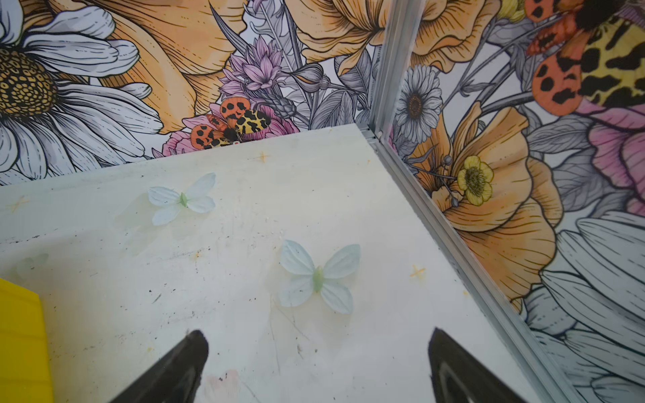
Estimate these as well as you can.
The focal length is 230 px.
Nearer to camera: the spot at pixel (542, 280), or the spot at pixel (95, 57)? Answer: the spot at pixel (542, 280)
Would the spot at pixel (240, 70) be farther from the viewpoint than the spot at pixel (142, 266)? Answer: yes
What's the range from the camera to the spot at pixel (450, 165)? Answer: 359 mm
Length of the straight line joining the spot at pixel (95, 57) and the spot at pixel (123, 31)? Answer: 54 mm
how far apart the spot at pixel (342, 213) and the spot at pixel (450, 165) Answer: 190 mm
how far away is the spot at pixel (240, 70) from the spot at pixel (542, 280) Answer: 498 mm
